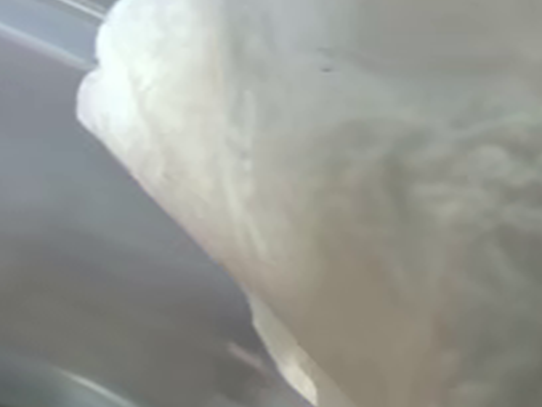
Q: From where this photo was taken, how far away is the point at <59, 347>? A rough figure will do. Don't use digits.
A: Thirty centimetres
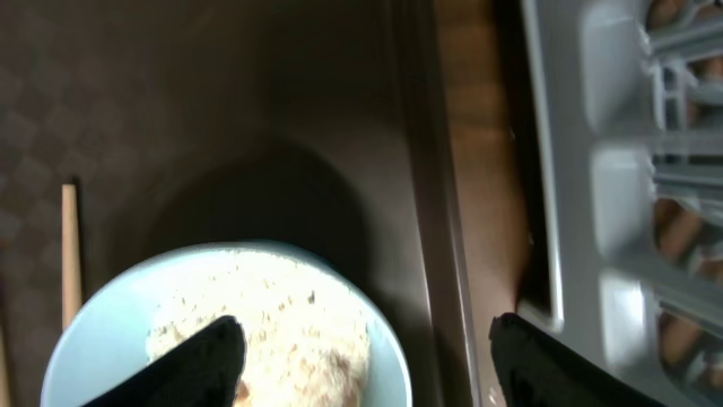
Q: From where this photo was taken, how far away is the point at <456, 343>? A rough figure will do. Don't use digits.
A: Eighteen centimetres
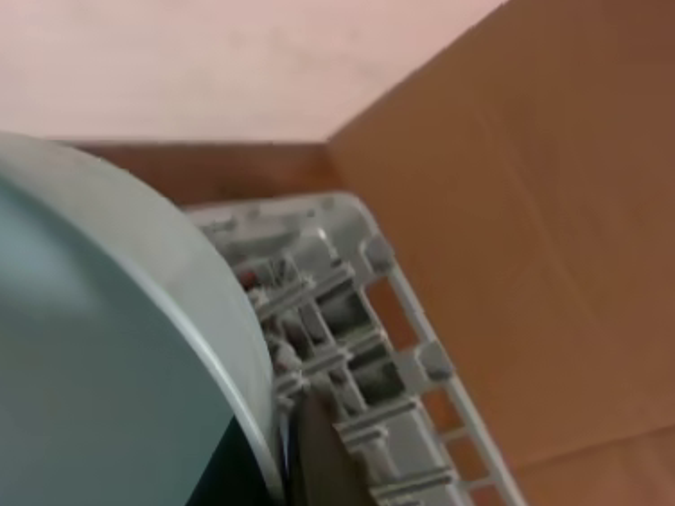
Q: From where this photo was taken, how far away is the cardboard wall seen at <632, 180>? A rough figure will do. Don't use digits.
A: Fifty-four centimetres
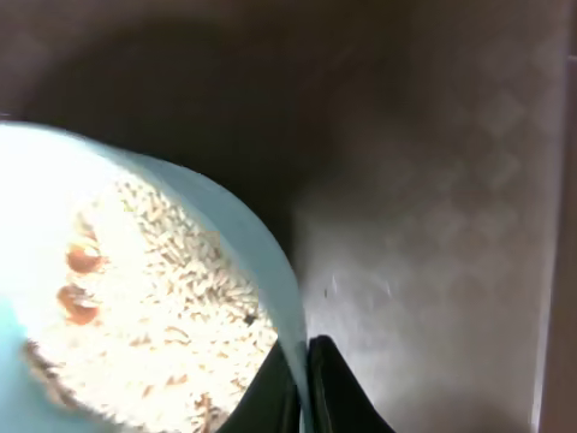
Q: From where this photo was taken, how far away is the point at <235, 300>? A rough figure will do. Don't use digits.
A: Twelve centimetres
